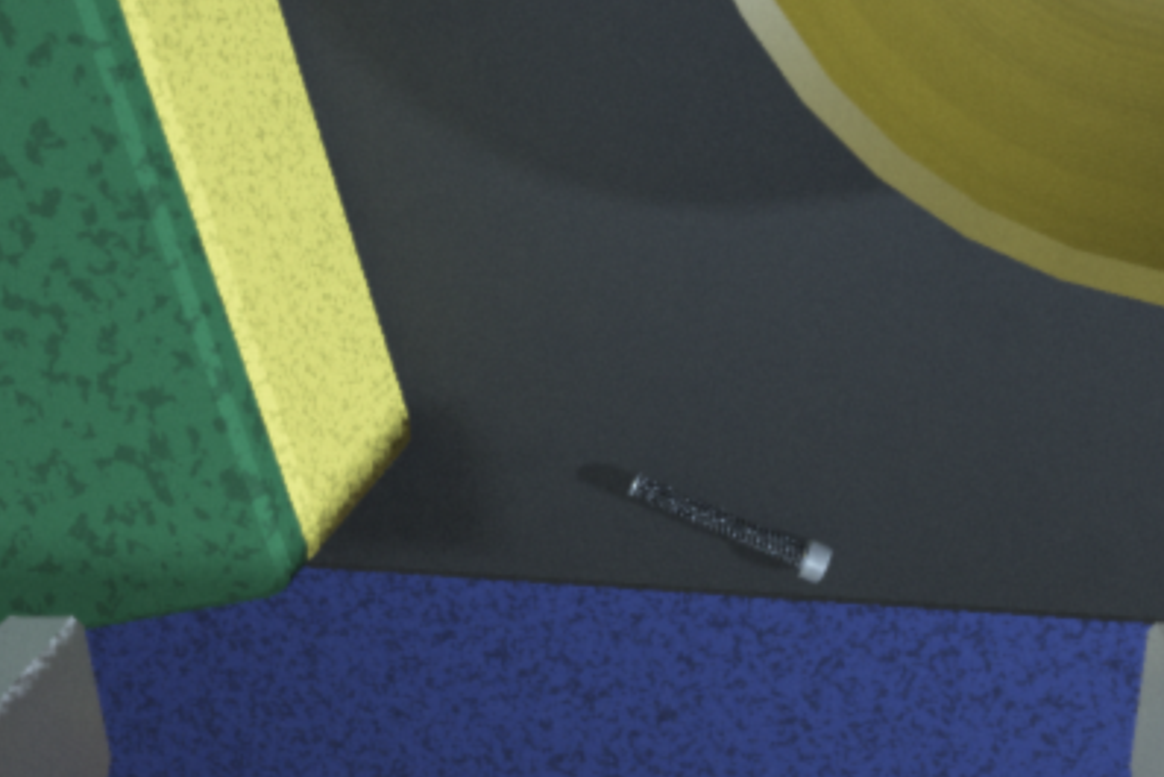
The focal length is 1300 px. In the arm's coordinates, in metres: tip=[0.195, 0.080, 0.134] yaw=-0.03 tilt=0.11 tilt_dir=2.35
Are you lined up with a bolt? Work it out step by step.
Bolt: at (746, 532)
Going straight down, the gripper lands at: (670, 503)
Offset right in the picture ~ 0.009 m
Offset up in the picture ~ -0.002 m
Picture right, in the arm's axes = (cos(yaw), sin(yaw)) = (cos(-0.03), sin(-0.03)) = (1.000, -0.030)
Picture up, in the arm's axes = (-sin(yaw), cos(yaw)) = (0.030, 1.000)
Move = offset right * picture right + offset up * picture up = 0.009 * (1.000, -0.030) + (-0.002) * (0.030, 1.000) = (0.009, -0.002) m
New position = tip + move = (0.195, 0.080) + (0.009, -0.002) = (0.204, 0.078) m
Distance to move = sqrt(0.009**2 + (-0.002)**2) = 0.009 m
Lined up (within 0.02 m)? 0.009 < 0.02, so yes
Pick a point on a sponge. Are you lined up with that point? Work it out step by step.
Sponge: at (33, 159)
Going straight down, the gripper lands at: (670, 503)
Offset right in the picture ~ -0.049 m
Offset up in the picture ~ 0.048 m
Picture right, in the arm's axes = (cos(yaw), sin(yaw)) = (cos(-0.03), sin(-0.03)) = (1.000, -0.030)
Picture up, in the arm's axes = (-sin(yaw), cos(yaw)) = (0.030, 1.000)
Move = offset right * picture right + offset up * picture up = -0.049 * (1.000, -0.030) + 0.048 * (0.030, 1.000) = (-0.048, 0.049) m
New position = tip + move = (0.195, 0.080) + (-0.048, 0.049) = (0.147, 0.129) m
Distance to move = sqrt((-0.048)**2 + 0.049**2) = 0.069 m
Lined up (within 0.02 m)? 0.069 >= 0.02, so no
